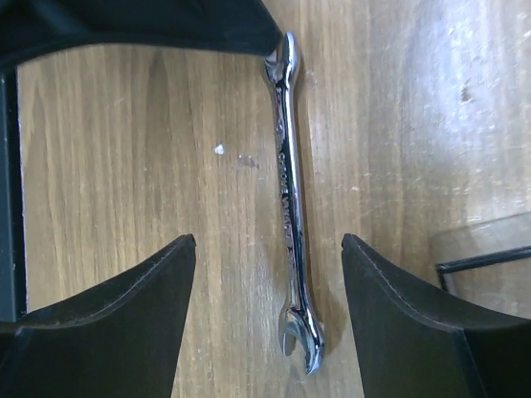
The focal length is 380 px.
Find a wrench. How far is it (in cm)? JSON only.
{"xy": [298, 323], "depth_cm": 17.3}
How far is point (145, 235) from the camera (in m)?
0.207
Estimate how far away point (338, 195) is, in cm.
16.9
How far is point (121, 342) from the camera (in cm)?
8.1
